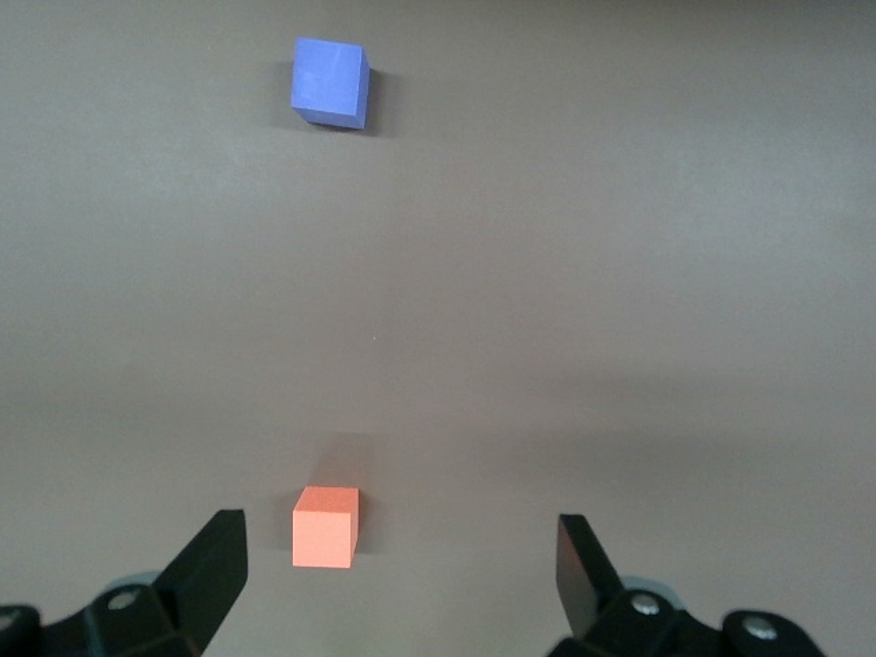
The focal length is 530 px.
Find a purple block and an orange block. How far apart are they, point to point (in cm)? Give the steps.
Purple block: at (329, 82), depth ≈ 47.4 cm
Orange block: at (326, 527), depth ≈ 55.0 cm
Difference in the image plane ≈ 42.9 cm
Depth difference = 55.0 − 47.4 = 7.6 cm
Distance = √(difference in the image plane² + depth difference²) = √(42.9² + 7.6²) = 43.6 cm
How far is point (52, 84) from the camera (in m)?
0.52
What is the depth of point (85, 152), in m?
0.53
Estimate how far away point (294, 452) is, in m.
0.59
